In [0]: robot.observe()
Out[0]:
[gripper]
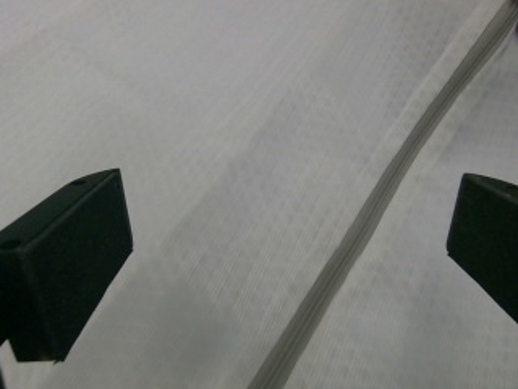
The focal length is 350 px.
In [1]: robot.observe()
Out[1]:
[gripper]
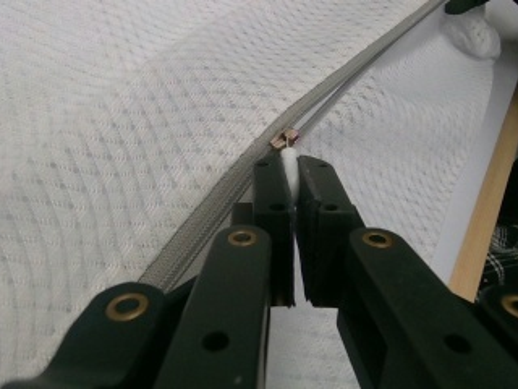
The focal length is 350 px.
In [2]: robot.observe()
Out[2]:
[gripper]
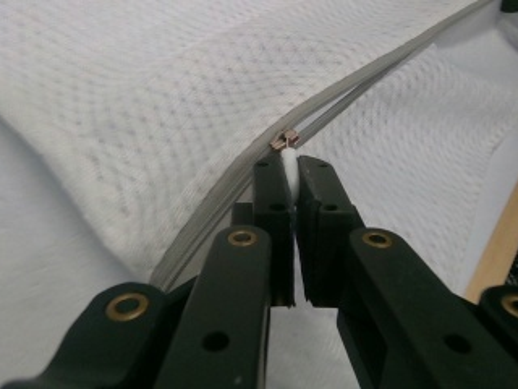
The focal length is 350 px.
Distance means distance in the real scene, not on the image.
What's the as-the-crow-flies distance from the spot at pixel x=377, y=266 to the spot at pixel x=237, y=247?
0.028m.

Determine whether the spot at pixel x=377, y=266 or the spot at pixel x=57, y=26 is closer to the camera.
The spot at pixel x=377, y=266.

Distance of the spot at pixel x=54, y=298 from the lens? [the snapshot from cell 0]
0.067m.

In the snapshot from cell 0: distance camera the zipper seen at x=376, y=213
0.178m.

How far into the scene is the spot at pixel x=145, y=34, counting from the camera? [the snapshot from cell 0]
0.230m.

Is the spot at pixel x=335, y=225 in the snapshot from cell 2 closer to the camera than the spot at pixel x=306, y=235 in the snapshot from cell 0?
Yep.

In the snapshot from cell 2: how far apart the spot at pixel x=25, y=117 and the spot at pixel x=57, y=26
0.052m.

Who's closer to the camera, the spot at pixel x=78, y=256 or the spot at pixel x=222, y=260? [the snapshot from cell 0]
The spot at pixel x=78, y=256.

